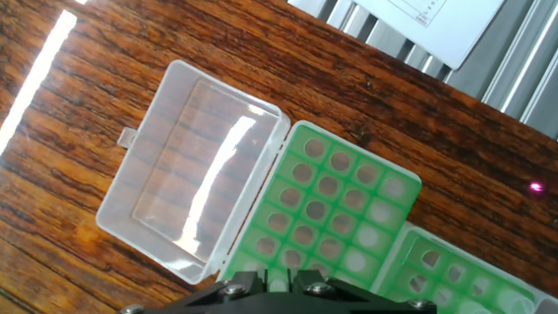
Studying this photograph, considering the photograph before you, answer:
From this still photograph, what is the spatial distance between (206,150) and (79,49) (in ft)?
0.48

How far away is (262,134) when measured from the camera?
40.2 centimetres

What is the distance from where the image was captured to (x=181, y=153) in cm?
40.4

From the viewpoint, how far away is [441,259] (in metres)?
0.27

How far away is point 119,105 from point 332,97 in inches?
7.63

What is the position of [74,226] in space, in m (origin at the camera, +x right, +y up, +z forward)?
(-0.188, -0.064, 0.413)

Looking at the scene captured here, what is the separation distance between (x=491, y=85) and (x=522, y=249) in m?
0.15

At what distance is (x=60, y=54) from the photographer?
408 mm

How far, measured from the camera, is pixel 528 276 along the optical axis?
40.4cm

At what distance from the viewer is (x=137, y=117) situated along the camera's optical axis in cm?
40.8

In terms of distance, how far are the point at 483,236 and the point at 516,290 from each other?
142mm

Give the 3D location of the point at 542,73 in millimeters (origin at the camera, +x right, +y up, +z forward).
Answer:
(239, 76, 400)

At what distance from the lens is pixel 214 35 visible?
0.40 m

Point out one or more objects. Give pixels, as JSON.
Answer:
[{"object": "open clear lid", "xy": [193, 182]}]

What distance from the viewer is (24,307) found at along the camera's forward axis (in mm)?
417
